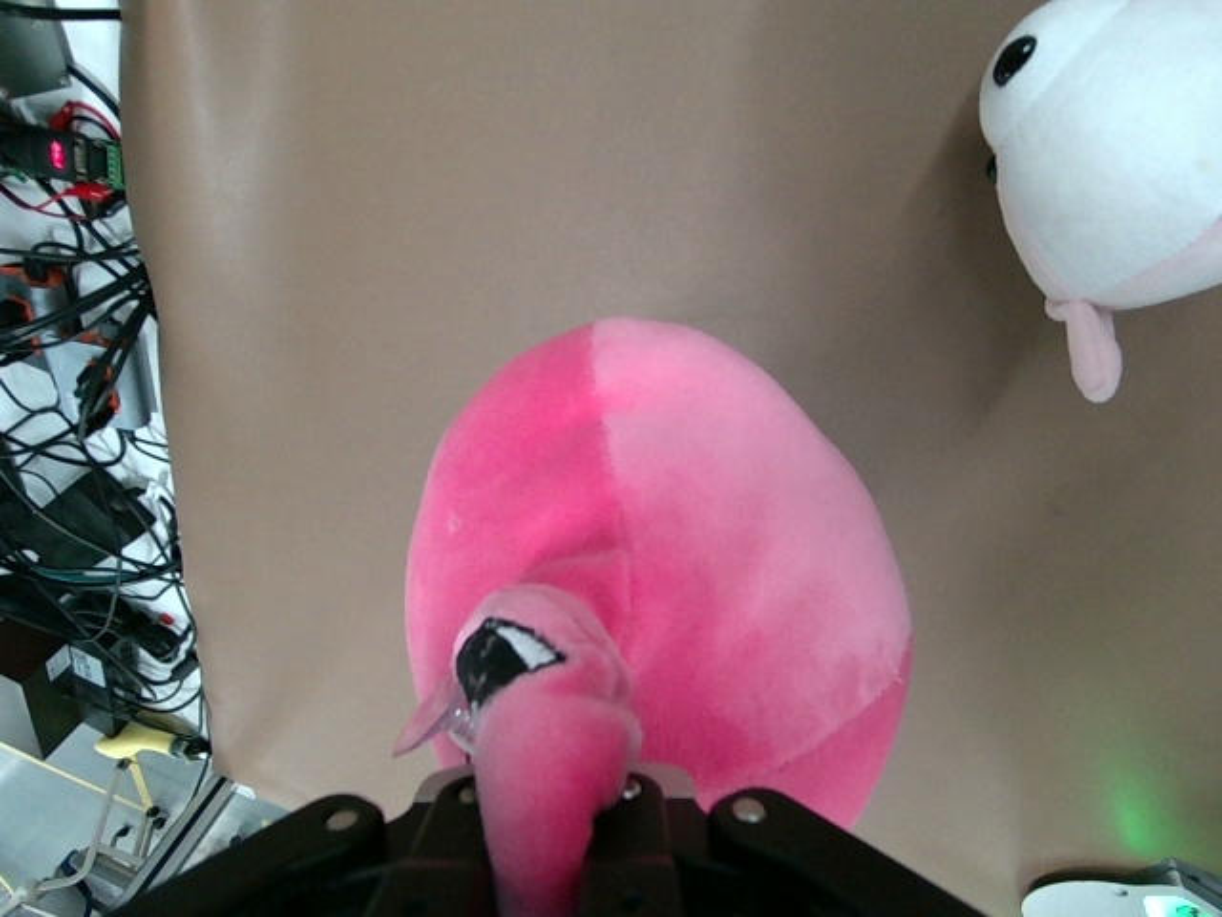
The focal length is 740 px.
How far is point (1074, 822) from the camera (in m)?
0.634
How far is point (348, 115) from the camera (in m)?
0.454
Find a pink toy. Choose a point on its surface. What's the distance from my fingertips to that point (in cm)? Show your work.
Where the fingertips would meet: pixel (566, 730), depth: about 16.4 cm
Pink toy: pixel (655, 577), depth: about 15.9 cm
Ahead = object depth - fingertip depth = 15.9 - 16.4 = -0.5 cm
Right of the fingertips: about 1.9 cm
Down from the fingertips: about -3.5 cm
Straight-line distance = sqrt(ahead^2 + right^2 + down^2) = sqrt((-0.5)^2 + 1.9^2 + (-3.5)^2) = 4.0 cm
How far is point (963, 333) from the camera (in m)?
0.424
